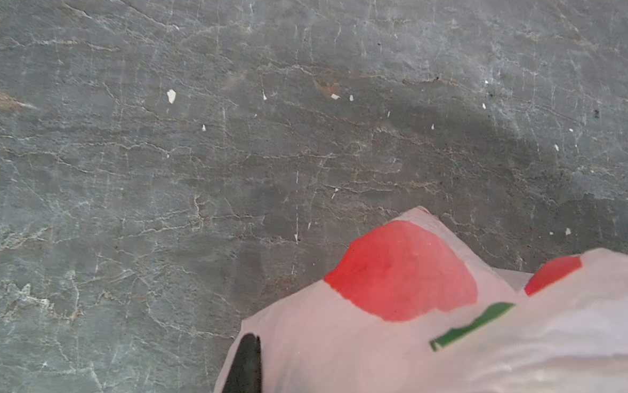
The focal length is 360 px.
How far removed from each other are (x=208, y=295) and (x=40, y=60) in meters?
0.20

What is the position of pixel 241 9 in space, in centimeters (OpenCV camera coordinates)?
(-6.2, -14.9, 28.4)

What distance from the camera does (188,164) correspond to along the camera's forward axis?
246 millimetres

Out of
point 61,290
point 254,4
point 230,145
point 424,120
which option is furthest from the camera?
point 424,120

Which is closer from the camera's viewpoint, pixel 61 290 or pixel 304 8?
pixel 61 290

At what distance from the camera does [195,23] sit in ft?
0.88

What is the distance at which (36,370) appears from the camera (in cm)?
19.8

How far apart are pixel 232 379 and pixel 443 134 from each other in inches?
11.00

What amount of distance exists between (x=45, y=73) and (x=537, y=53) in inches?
17.13

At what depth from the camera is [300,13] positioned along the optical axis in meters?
0.30

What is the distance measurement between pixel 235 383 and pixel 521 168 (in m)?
0.32

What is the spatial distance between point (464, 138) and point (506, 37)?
121 millimetres

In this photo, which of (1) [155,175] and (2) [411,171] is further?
(2) [411,171]

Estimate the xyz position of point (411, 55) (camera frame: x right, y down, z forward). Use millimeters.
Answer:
(85, -120, 324)

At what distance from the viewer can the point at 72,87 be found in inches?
9.11

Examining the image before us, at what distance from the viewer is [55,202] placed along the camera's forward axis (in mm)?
215

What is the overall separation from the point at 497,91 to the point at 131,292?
0.34 m

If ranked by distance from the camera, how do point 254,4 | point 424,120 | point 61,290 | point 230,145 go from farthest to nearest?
point 424,120 → point 254,4 → point 230,145 → point 61,290

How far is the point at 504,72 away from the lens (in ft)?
1.15

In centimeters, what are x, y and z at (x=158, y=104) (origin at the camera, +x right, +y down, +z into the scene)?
(-11.6, -6.4, 24.7)

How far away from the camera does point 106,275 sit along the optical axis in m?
0.22

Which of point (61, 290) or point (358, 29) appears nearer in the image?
point (61, 290)

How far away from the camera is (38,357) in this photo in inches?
7.84
